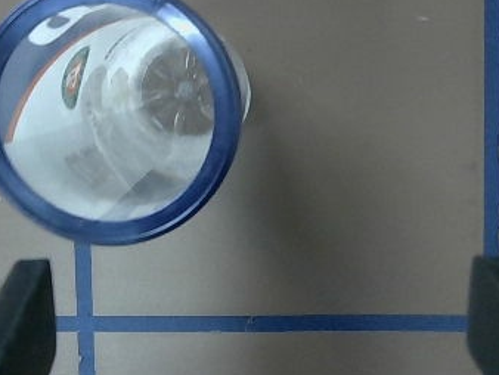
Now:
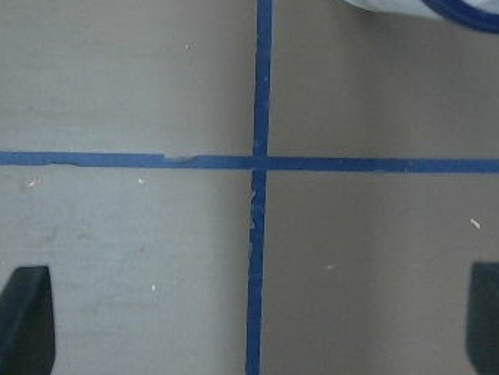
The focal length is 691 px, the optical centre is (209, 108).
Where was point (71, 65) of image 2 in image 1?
out of view
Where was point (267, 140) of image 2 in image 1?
[92, 300]
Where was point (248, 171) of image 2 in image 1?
[74, 334]
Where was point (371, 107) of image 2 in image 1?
[201, 259]
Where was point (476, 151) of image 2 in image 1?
[323, 306]
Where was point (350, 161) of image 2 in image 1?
[184, 320]
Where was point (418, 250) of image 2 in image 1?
out of view
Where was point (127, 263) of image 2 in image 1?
out of view
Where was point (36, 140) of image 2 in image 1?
out of view
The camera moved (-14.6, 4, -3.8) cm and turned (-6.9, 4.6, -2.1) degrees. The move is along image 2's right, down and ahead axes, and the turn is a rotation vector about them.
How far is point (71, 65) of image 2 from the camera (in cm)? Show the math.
Match in image 1: out of view, so can't triangulate
Estimated depth ~ 44.8 cm
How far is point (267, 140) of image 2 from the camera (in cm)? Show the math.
Match in image 1: (92, 300)
Lens distortion: small
With the camera's turn undone = (92, 300) rotated by (6.9, -4.6, 2.1) degrees = (32, 210)
Parallax in x = 32 - 267 = -235 px
Pixels from centre = 32 - 209 = -177 px
Depth = (focal length * move right - pixels from centre * move ahead) / parallax = (691 * (-14.6) - (-177) * (-3.8)) / (-235) = (-10088.6 - 672.6) / (-235) = -10761.2 / (-235) = 45.8 cm
